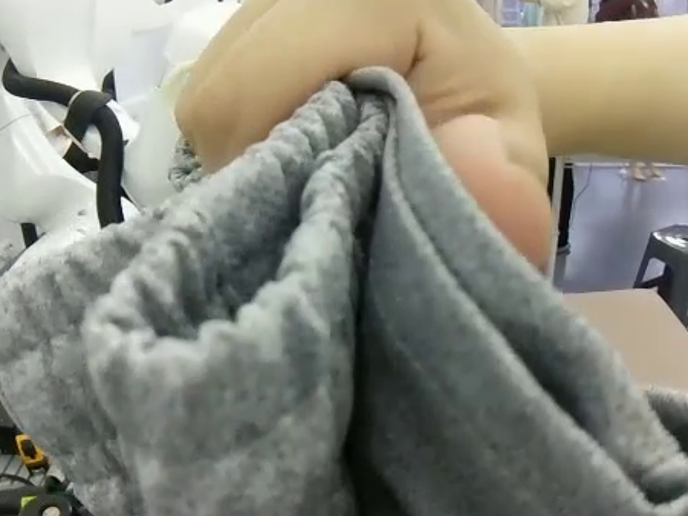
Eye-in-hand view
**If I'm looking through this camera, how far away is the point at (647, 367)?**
67.7 centimetres.

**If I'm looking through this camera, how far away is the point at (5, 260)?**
300.0 centimetres.

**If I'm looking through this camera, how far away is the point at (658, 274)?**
225.0 centimetres.

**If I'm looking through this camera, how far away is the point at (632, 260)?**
275.7 centimetres.

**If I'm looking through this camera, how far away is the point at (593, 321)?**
79.2 centimetres.

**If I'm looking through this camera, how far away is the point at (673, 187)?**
372.0 centimetres.

